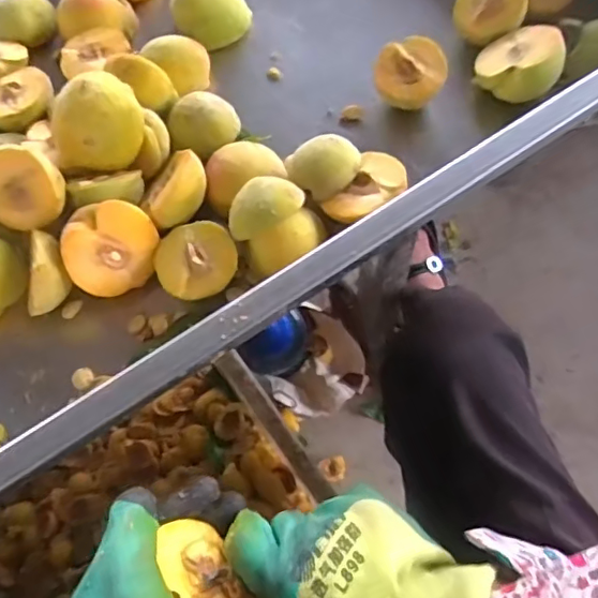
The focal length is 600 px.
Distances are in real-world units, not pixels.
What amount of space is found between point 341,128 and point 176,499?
0.309 meters

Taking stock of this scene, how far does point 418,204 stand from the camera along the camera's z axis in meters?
0.396

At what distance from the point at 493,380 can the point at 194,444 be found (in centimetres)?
33.8

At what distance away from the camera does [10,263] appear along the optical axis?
42.5 centimetres

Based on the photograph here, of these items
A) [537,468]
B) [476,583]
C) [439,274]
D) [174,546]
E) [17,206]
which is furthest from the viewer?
[439,274]

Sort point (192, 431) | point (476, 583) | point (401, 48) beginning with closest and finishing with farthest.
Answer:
point (476, 583)
point (401, 48)
point (192, 431)

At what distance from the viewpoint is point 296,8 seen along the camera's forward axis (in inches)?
20.81

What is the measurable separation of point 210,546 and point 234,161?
0.264 m

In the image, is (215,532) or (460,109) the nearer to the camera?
(215,532)

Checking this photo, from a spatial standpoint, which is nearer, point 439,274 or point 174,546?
point 174,546

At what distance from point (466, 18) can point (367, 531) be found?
41.2cm

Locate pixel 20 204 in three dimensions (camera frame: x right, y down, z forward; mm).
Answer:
(-193, -66, 415)

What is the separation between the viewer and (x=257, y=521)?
1.086ft

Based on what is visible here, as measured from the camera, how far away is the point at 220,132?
464 millimetres

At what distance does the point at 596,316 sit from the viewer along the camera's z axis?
85.1cm

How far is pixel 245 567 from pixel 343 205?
9.59 inches

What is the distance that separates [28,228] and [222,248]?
5.45 inches

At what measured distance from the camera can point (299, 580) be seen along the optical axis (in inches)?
11.59

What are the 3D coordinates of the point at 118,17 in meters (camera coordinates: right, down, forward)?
(-0.158, -0.246, 0.522)

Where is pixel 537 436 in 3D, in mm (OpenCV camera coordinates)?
(151, 87, 377)

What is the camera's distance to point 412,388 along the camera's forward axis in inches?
16.01

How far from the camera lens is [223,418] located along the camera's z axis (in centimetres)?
61.8

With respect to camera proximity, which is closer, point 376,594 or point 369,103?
point 376,594
